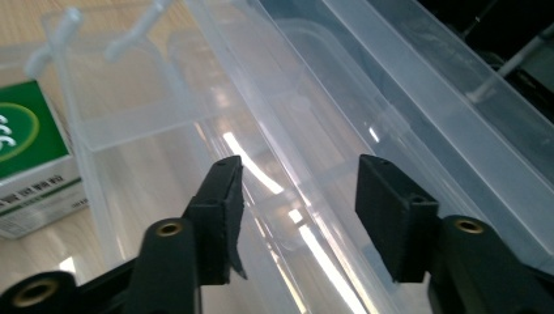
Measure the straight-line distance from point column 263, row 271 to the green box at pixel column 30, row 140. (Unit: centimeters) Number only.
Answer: 20.9
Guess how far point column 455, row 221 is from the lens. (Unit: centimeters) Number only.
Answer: 6.6
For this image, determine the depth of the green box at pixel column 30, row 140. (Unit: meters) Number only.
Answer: 0.202
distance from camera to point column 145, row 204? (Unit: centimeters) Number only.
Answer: 27.1
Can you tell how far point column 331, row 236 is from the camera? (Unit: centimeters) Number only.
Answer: 28.1
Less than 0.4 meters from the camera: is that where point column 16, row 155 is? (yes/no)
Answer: Yes
